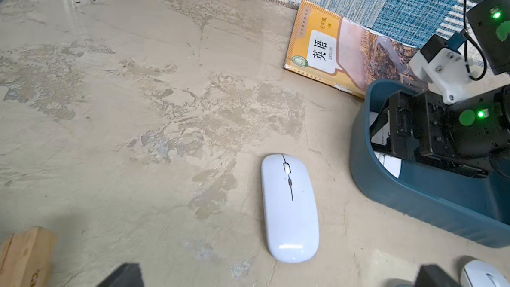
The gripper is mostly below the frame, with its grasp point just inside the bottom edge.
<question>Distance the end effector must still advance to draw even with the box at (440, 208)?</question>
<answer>17.3 centimetres</answer>
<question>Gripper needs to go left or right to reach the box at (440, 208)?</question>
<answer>Right</answer>
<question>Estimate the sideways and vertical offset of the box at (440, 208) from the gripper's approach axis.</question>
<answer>17.2 centimetres to the right, 13.9 centimetres down</answer>
